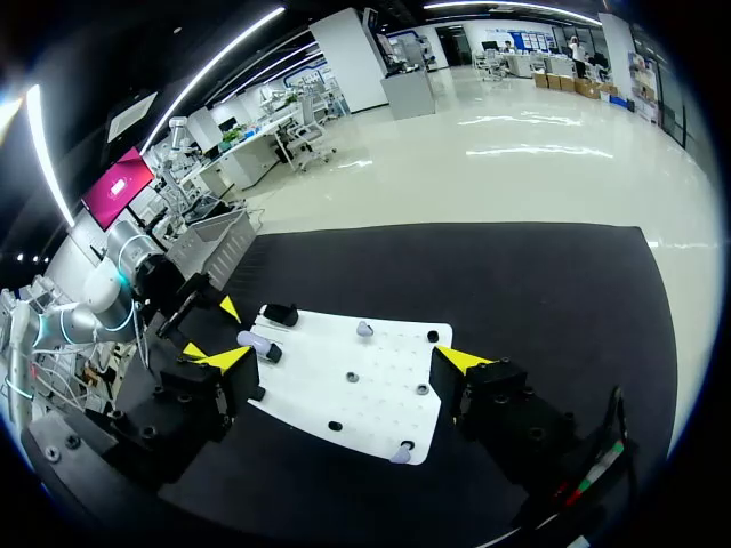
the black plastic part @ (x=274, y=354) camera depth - 11.3 inches
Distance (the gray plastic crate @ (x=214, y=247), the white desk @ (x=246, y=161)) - 147.8 inches
